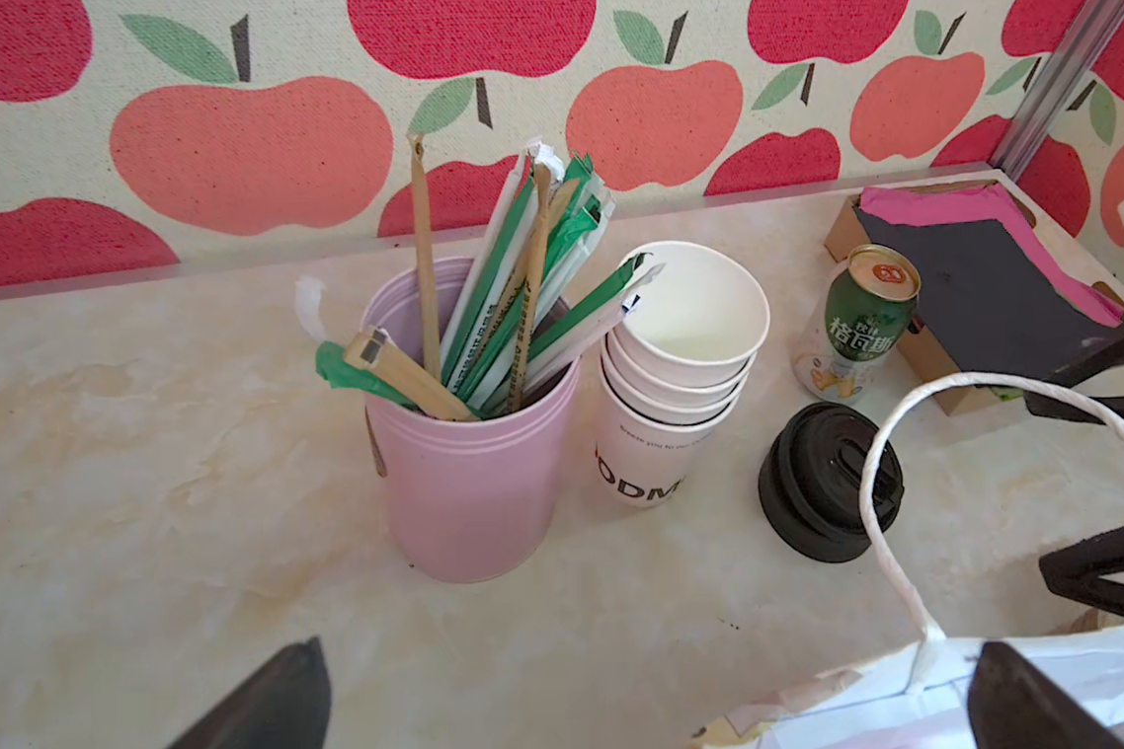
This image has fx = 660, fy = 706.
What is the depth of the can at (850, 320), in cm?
46.0
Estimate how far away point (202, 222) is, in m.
0.526
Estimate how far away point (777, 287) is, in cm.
62.8
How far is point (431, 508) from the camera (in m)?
0.344
